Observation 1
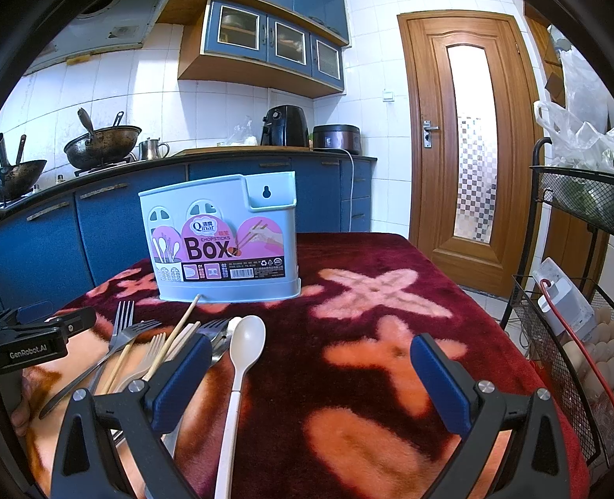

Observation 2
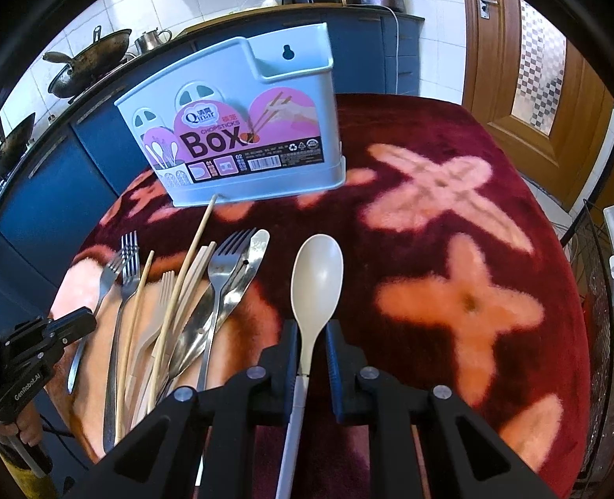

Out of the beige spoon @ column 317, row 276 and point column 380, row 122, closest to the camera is the beige spoon @ column 317, row 276.
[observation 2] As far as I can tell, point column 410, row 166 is 20.5 centimetres from the camera.
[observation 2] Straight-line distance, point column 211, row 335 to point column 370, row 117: 31.4 centimetres.
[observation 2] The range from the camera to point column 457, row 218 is 15.6 centimetres.
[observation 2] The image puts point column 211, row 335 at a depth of 12.8 centimetres.
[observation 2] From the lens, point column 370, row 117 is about 28.7 centimetres away.
